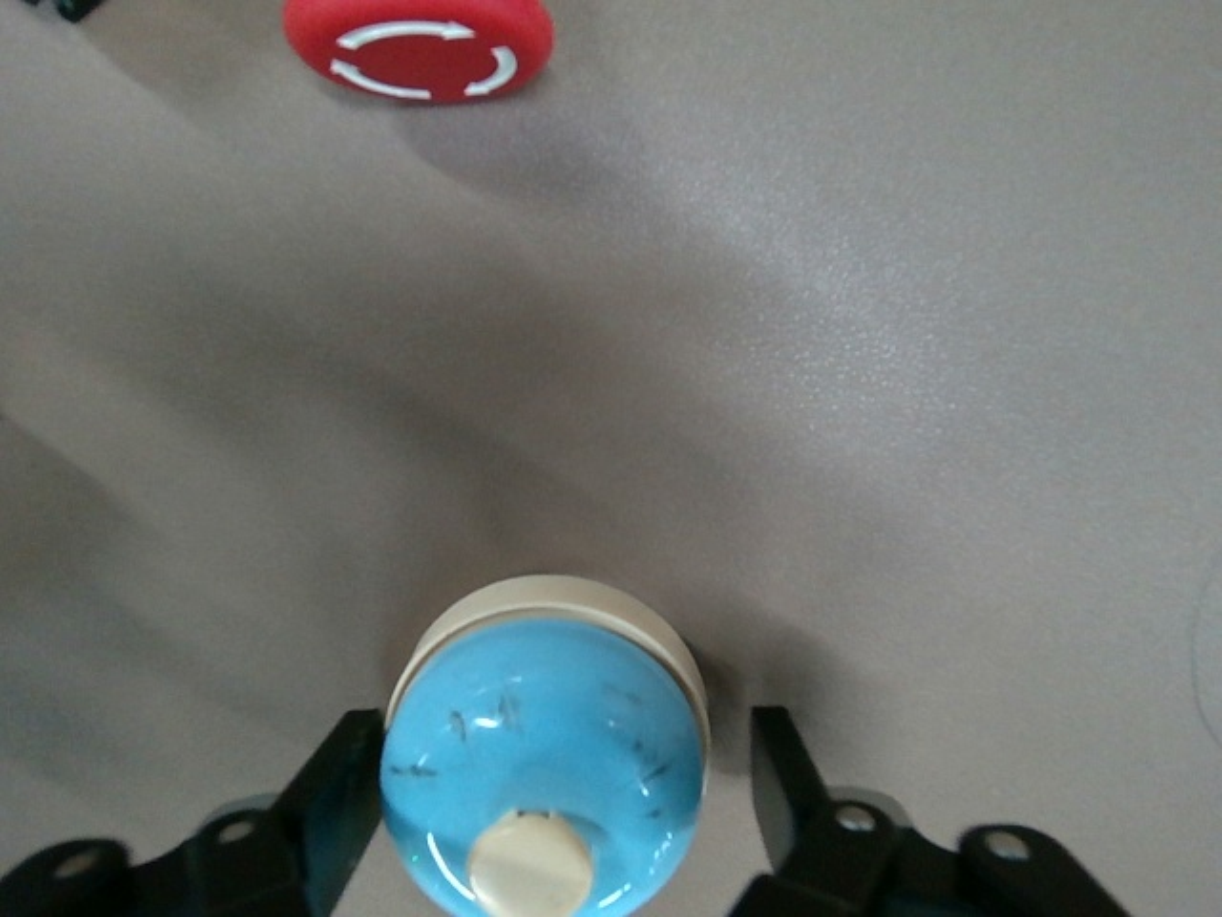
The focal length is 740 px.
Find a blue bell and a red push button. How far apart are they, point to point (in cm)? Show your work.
Blue bell: at (545, 755), depth ≈ 11.8 cm
Red push button: at (422, 42), depth ≈ 10.4 cm
Offset across the image ≈ 10.7 cm
Depth offset = 11.8 - 10.4 = 1.4 cm
Total distance = √(offset across the image² + depth offset²) = √(10.7² + 1.4²) = 10.8 cm
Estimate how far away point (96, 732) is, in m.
0.155
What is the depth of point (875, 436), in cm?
13.9
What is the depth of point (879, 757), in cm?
15.4
